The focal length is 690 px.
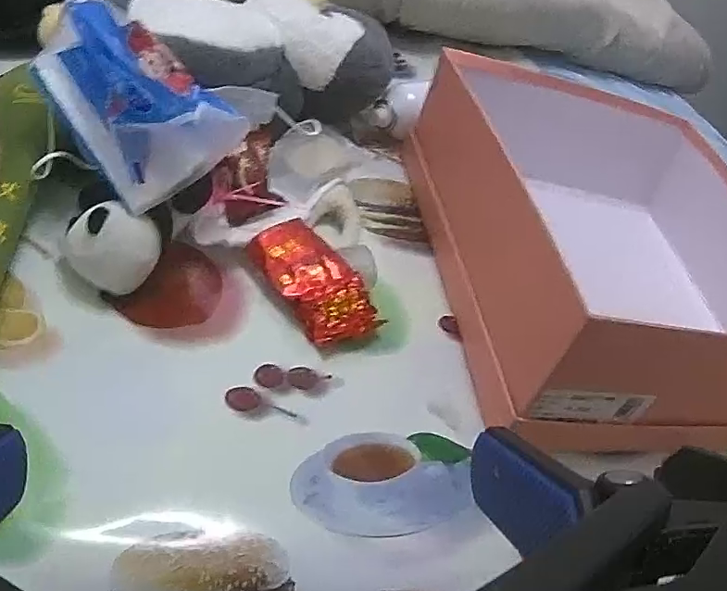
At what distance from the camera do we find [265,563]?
33.5 cm

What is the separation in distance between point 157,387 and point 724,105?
250.0 cm

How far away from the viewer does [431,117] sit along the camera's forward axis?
2.008ft

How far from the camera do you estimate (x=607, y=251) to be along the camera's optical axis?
659 mm

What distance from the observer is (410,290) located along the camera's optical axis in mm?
531

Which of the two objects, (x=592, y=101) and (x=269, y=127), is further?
(x=592, y=101)

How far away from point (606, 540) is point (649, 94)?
1.162m

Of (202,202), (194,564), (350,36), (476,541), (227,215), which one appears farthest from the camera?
(350,36)

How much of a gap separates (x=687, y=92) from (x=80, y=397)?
1226mm

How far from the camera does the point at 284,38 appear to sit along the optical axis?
57.5 centimetres

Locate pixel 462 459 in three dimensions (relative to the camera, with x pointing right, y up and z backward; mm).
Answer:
(63, -102, -422)

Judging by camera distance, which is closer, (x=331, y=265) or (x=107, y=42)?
(x=107, y=42)

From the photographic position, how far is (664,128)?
68.8cm

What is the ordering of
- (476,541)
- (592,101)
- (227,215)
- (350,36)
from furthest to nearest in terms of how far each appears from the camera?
(592,101) > (350,36) > (227,215) > (476,541)

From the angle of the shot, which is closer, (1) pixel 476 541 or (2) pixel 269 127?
(1) pixel 476 541

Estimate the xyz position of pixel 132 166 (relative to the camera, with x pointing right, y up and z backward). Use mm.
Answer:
(-139, 79, -401)

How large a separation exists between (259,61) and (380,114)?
5.95 inches

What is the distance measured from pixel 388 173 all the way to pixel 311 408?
29.6cm

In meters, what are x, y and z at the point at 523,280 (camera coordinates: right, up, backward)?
(0.102, 0.009, -0.432)

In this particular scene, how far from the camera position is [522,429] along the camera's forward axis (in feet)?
1.381

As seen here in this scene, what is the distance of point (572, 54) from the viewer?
99.5 cm

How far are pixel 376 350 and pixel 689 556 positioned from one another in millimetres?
382

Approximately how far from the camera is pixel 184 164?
0.414 m
